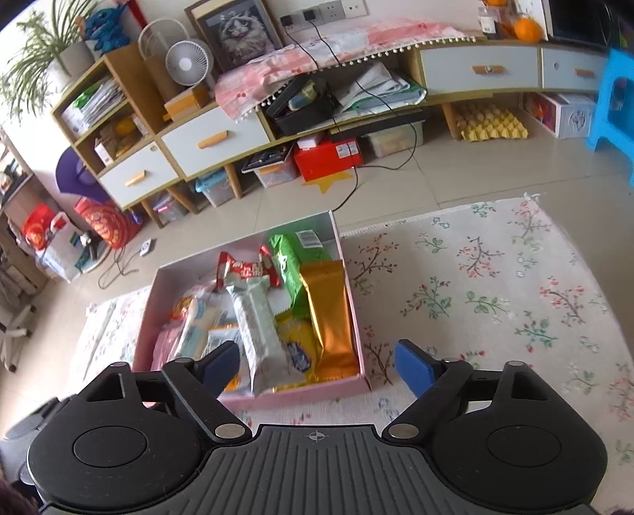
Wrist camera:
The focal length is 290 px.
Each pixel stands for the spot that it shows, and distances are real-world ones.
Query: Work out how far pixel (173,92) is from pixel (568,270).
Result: 1.212m
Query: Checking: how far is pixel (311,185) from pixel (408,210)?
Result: 0.389m
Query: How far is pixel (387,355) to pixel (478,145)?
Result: 0.999m
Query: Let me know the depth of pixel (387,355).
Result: 0.255m
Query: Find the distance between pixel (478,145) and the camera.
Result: 0.902m
